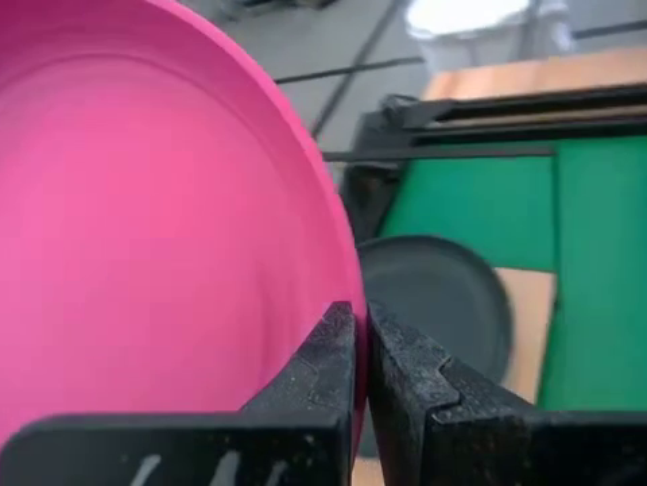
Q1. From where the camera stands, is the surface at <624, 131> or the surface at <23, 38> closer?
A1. Going with the surface at <23, 38>.

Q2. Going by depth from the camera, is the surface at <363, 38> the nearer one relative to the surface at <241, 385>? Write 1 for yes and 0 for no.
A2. 0

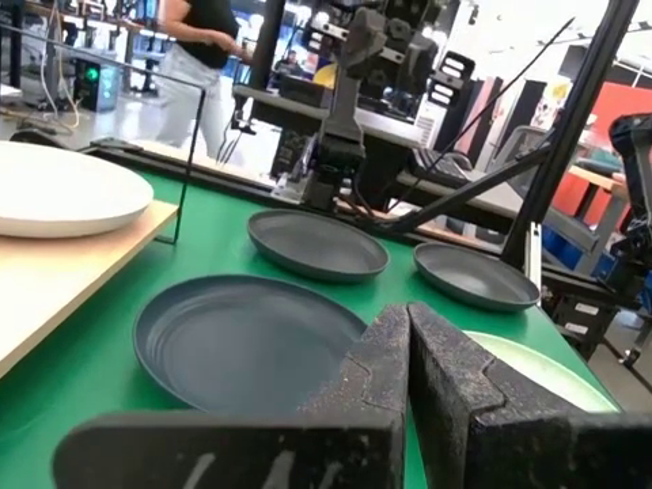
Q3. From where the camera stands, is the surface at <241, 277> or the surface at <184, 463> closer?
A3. Going with the surface at <184, 463>.

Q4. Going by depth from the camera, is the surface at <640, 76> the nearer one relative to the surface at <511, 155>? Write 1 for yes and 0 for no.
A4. 0

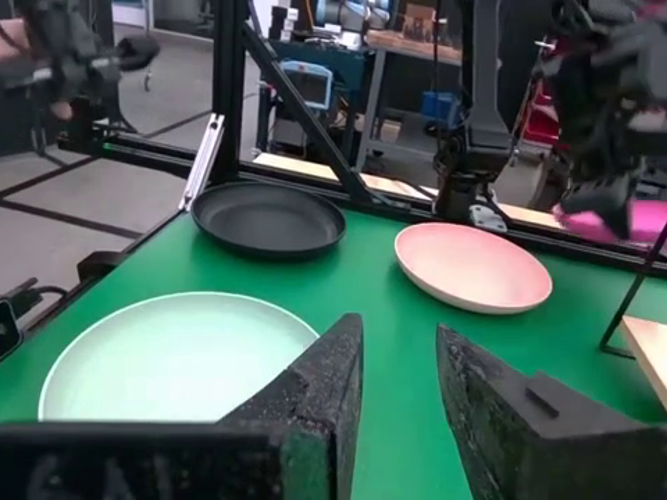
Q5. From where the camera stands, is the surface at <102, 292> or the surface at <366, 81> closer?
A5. Going with the surface at <102, 292>.

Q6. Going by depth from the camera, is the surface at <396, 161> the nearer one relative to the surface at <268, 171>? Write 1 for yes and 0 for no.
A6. 0

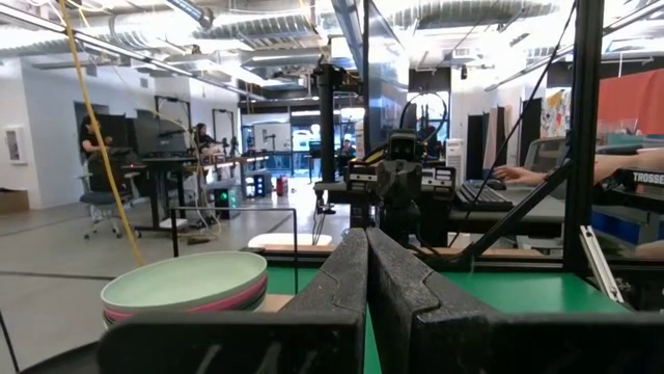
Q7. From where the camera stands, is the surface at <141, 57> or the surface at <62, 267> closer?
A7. Going with the surface at <62, 267>.

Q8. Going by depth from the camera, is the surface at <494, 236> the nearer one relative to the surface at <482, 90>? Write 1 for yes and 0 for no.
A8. 1

